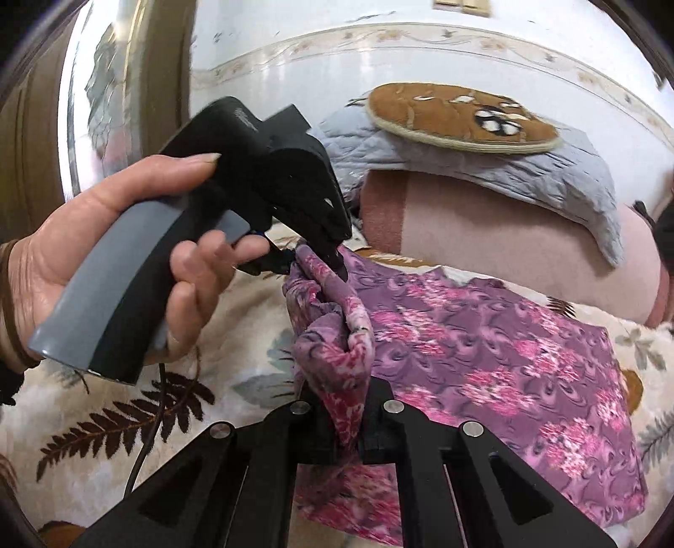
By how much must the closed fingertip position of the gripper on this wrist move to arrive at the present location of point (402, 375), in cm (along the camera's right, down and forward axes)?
(4.8, 3.3, 6.4)

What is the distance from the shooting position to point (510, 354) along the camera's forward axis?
206mm

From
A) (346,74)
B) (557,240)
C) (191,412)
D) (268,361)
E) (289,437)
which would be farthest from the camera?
(346,74)

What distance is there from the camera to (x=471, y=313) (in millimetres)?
251

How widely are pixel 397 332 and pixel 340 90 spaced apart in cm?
71.3

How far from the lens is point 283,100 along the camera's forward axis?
66.1cm

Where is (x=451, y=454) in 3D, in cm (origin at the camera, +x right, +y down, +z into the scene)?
(3.2, 4.8, 5.8)

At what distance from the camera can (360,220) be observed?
1.615 ft

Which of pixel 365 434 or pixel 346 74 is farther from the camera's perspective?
pixel 346 74

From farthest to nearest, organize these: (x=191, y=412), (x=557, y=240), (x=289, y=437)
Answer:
(x=557, y=240) > (x=191, y=412) > (x=289, y=437)

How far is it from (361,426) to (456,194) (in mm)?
409

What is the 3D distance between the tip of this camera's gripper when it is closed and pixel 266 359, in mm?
115

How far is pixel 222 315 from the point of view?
0.862 feet

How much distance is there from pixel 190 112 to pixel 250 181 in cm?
98.0

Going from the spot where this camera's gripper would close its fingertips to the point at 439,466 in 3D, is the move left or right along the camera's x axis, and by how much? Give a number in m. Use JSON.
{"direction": "right", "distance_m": 0.023}

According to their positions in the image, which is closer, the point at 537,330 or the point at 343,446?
the point at 343,446

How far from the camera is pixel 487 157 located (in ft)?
0.978

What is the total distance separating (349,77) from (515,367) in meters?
0.784

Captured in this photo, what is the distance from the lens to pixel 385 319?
0.248m

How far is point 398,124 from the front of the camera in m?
0.328

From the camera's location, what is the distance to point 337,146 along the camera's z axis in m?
0.384

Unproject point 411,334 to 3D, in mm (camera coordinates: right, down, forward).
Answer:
(66, 43, 233)

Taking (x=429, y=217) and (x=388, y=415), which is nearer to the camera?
(x=388, y=415)

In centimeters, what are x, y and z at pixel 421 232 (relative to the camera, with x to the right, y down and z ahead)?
(13.9, -9.5, 42.8)

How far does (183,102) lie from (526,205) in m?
1.072

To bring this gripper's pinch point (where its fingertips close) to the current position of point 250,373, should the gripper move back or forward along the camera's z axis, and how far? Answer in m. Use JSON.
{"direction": "forward", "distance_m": 0.075}

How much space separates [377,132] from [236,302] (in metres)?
0.324
